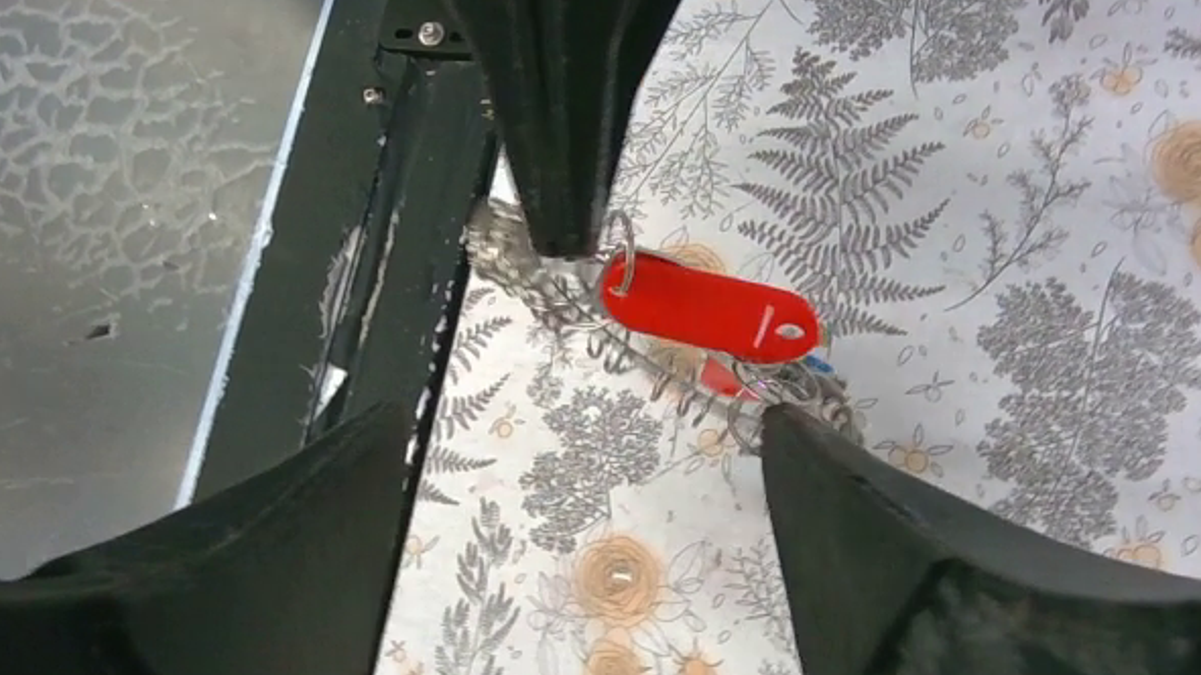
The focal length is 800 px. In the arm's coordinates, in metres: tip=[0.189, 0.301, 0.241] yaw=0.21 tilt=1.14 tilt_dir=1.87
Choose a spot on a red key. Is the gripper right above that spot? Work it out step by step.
Red key: pixel (748, 320)
Going straight down, the gripper lands at: (695, 491)
Offset right in the picture ≈ 0.031 m
Offset up in the picture ≈ 0.025 m
Picture right, in the arm's axes = (cos(yaw), sin(yaw)) = (cos(0.21), sin(0.21)) = (0.978, 0.208)
Picture up, in the arm's axes = (-sin(yaw), cos(yaw)) = (-0.208, 0.978)
Move = offset right * picture right + offset up * picture up = 0.031 * (0.978, 0.208) + 0.025 * (-0.208, 0.978) = (0.025, 0.031) m
Target = tip + move = (0.189, 0.301) + (0.025, 0.031) = (0.214, 0.332) m
Length of the move = sqrt(0.025^2 + 0.031^2) = 0.040 m
Lined up (within 0.02 m)? 0.040 >= 0.02, so no
